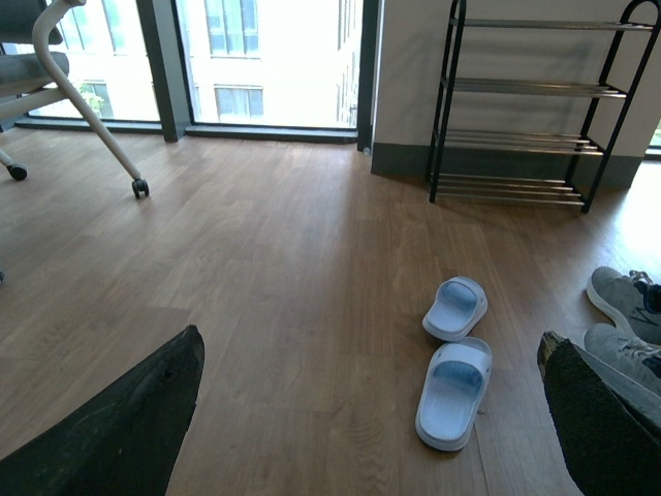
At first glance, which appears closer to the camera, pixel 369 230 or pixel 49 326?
pixel 49 326

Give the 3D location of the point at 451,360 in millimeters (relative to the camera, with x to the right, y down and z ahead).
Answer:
(201, 177, 682)

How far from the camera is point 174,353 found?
8.6cm

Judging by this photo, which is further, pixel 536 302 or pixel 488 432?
pixel 536 302

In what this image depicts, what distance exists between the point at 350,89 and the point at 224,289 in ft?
4.572

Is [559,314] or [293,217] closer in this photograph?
[559,314]

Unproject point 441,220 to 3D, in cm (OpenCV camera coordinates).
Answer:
(31.9, -9.4, 118.7)

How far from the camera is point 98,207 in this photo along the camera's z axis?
1.320 m

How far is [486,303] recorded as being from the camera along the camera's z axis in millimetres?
808

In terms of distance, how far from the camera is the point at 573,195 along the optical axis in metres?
1.311

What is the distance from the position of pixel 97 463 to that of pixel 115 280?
1021 mm

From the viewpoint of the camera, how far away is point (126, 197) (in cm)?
137.2

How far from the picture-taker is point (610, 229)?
1122 mm

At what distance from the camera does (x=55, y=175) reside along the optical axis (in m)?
1.576

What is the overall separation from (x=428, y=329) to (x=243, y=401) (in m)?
0.347

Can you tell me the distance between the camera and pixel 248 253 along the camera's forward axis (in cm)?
105.8

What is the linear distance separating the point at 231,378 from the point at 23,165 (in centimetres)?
156.6
